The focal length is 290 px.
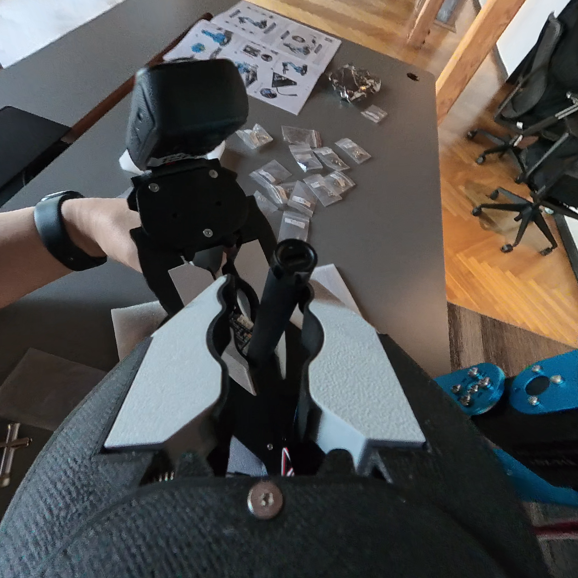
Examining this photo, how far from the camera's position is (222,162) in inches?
17.93

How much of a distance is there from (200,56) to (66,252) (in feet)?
1.881

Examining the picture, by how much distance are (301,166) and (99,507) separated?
517 mm

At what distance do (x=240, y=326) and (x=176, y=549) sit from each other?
0.226 meters

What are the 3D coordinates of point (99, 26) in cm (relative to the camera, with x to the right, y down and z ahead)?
(-38.3, -52.3, 56.4)

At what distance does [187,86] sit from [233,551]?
0.471 ft

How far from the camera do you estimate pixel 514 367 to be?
1763 mm

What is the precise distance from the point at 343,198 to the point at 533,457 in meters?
0.429

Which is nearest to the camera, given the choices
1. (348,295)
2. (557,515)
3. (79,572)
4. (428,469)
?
(79,572)

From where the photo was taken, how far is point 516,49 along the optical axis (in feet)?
13.877

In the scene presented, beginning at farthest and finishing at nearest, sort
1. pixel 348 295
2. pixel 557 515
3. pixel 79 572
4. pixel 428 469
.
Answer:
pixel 557 515 > pixel 348 295 > pixel 428 469 > pixel 79 572

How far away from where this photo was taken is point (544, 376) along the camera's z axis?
0.339 ft

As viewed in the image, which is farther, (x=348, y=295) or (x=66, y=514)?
(x=348, y=295)

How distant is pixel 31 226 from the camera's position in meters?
0.220

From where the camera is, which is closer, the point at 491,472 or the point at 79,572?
the point at 79,572

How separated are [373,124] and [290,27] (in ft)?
1.310

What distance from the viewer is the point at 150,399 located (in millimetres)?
69

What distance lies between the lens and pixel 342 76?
0.655 meters

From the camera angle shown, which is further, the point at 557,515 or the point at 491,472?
the point at 557,515

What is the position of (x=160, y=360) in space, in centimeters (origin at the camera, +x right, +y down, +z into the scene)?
(-3.9, 2.1, 8.1)

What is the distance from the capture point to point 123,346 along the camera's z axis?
27.6cm

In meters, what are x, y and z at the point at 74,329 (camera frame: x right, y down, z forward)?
(-0.221, 0.041, 0.274)

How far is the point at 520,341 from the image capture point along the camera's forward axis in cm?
188.2
